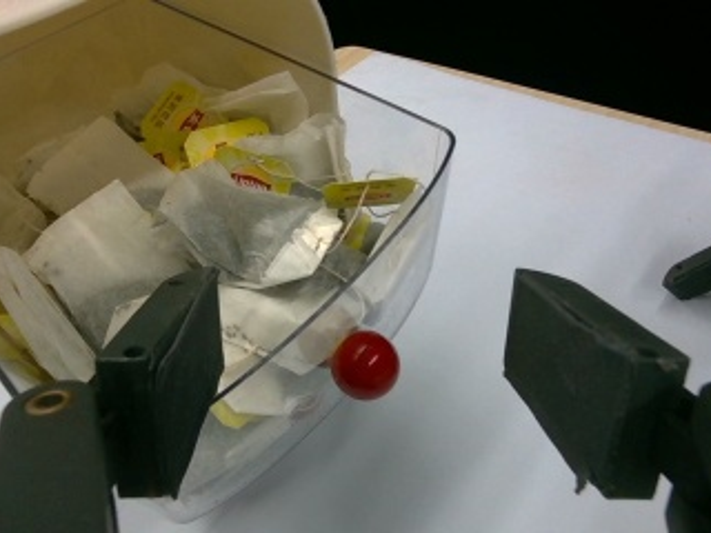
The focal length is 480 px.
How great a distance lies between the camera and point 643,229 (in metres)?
0.317

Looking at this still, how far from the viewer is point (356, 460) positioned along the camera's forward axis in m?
0.237

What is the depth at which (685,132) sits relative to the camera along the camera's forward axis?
0.379 m

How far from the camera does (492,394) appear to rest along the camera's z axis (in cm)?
25.4

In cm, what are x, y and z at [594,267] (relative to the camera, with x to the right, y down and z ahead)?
(14.5, 0.1, 30.1)

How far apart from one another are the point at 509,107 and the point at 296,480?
13.60 inches

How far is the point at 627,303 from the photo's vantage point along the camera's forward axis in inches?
11.11

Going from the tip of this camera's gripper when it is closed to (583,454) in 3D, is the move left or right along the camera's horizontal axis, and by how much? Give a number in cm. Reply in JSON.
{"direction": "right", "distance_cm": 3.4}

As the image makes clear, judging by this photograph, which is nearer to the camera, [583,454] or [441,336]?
[583,454]

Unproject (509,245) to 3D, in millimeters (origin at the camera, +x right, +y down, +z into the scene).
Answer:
(99, -14, 319)

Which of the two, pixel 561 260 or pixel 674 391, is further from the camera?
pixel 561 260

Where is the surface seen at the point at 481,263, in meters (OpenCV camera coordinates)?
(0.079, -0.002, 0.312)

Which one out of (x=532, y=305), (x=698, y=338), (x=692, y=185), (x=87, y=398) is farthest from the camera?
(x=692, y=185)

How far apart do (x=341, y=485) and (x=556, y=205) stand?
0.764ft

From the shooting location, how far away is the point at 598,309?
0.275 feet

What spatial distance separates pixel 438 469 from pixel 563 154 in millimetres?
259

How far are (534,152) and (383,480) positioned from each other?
272 millimetres

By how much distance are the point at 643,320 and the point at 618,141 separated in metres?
0.169

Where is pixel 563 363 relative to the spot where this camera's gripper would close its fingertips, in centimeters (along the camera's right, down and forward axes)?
(3.3, 0.9, -3.0)

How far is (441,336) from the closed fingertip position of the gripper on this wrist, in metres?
0.174

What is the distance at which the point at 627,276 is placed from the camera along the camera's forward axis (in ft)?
0.966

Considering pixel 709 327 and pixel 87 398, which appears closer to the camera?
pixel 87 398

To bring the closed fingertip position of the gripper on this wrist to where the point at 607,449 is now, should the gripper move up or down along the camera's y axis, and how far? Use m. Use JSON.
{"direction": "down", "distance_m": 0.020}

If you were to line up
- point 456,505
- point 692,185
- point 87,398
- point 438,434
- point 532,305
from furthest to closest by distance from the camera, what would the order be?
1. point 692,185
2. point 438,434
3. point 456,505
4. point 532,305
5. point 87,398

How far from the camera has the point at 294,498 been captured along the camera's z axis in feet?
0.746

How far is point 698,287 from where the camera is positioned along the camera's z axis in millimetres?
267

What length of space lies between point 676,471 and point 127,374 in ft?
0.248
